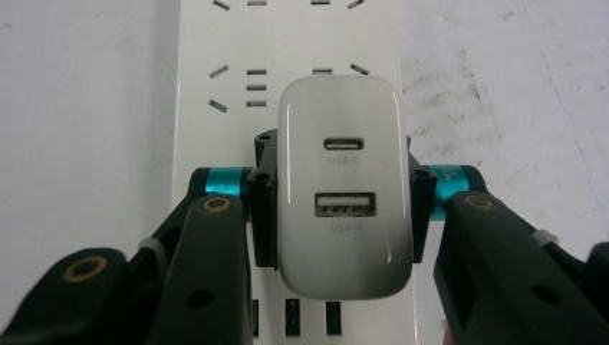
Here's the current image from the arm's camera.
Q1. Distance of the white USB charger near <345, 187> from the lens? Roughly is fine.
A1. 8 cm

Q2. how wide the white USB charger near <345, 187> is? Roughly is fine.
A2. 4 cm

